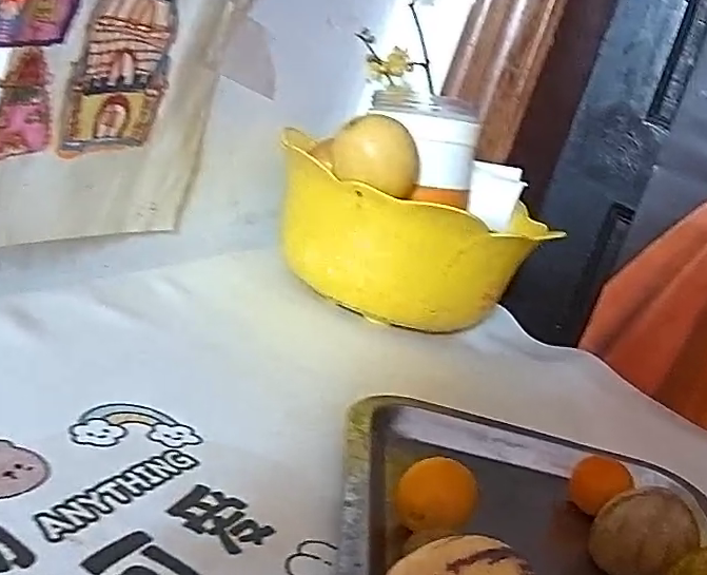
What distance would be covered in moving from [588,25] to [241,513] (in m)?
0.712

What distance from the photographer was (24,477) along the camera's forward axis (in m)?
0.263

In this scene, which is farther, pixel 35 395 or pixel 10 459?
pixel 35 395

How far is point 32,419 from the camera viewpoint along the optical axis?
30.2 cm

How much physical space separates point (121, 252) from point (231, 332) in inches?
3.79

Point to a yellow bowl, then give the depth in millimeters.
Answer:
[398, 249], 509 millimeters

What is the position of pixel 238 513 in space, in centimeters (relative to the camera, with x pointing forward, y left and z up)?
(28.7, 4.5, -8.5)

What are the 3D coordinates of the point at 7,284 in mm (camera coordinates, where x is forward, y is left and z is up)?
(402, 190, 8)

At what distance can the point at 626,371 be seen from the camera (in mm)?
871

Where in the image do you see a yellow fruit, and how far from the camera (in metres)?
(377, 156), 0.485 metres

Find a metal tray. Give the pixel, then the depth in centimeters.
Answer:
(525,523), 34.5 centimeters

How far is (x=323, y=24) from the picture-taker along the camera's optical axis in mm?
595

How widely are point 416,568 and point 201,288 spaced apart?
33.0 centimetres

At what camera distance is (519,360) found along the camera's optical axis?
0.585 m

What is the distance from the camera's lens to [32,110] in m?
0.372

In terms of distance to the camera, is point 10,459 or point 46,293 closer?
point 10,459

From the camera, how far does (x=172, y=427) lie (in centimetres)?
33.5

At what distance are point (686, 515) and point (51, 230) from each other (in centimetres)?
35.9

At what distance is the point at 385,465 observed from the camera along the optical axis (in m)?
0.361
